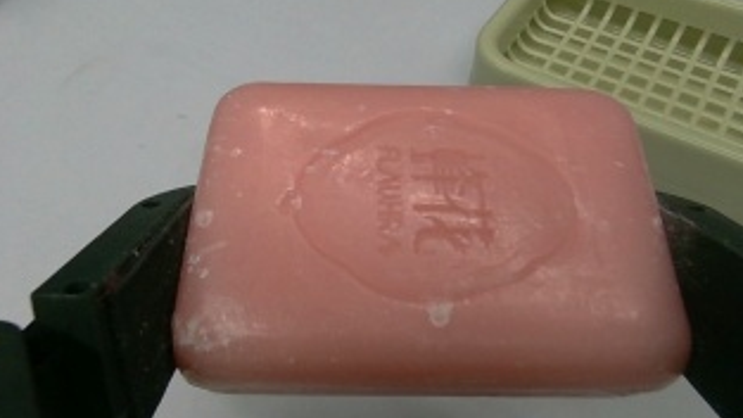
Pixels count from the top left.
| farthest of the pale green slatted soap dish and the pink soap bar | The pale green slatted soap dish |
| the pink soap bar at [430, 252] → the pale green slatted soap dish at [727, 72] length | 195 mm |
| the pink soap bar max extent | 72 mm |
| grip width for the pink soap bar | 49 mm |
